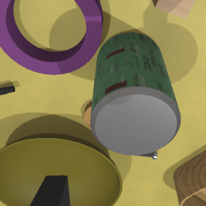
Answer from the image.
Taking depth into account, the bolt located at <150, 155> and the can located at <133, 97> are 20.9 centimetres apart.
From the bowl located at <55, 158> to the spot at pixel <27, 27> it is 19.9 centimetres.
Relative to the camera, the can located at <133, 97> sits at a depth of 19.7 centimetres.
